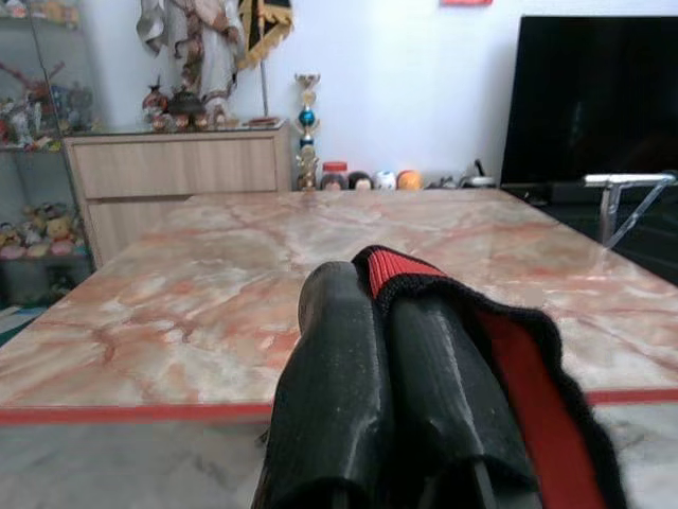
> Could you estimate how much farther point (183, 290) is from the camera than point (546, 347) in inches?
20.7 inches
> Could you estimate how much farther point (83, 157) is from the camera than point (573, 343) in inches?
26.0 inches
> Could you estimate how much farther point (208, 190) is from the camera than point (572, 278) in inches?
22.1 inches
